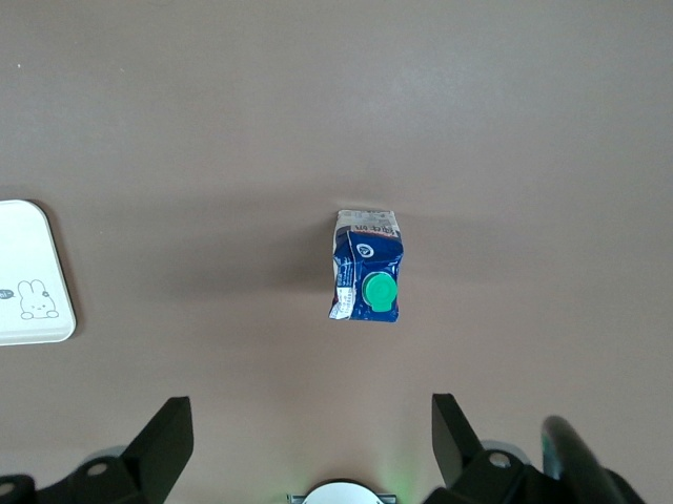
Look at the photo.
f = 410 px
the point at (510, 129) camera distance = 51.9 cm.
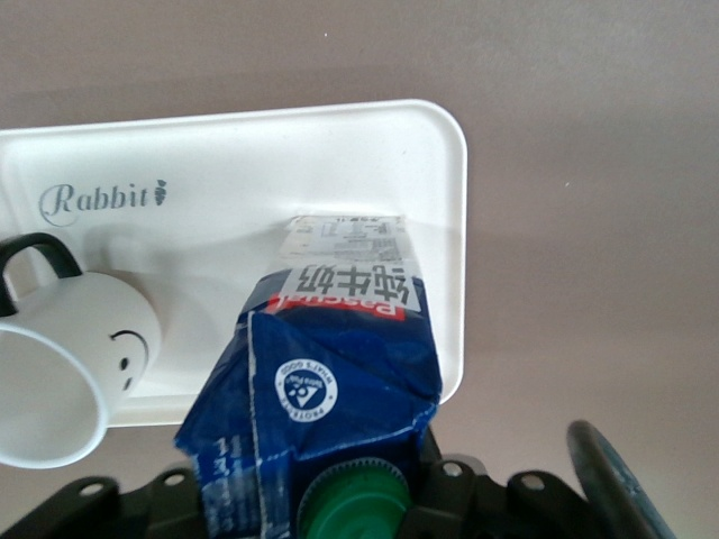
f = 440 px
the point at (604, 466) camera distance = 10.3 cm.
